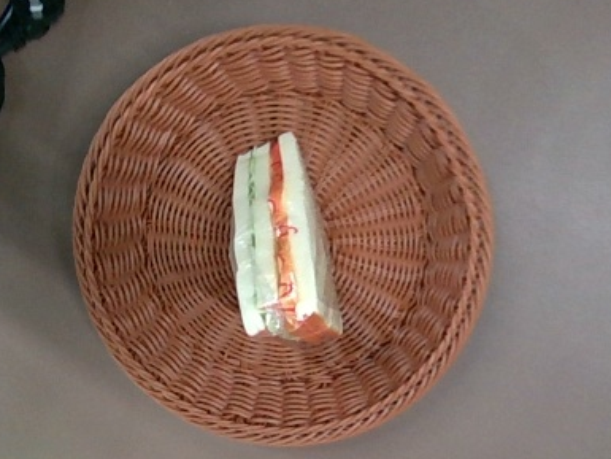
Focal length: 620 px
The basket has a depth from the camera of 44.7 cm.
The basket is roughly 28.9 cm across.
